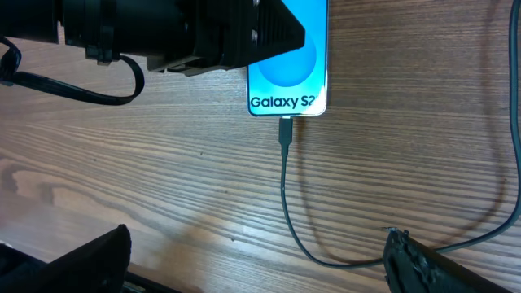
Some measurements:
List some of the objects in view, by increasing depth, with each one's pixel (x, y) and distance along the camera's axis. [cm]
blue smartphone: [295, 82]; 23.6 cm
black charging cable: [286, 124]; 24.8 cm

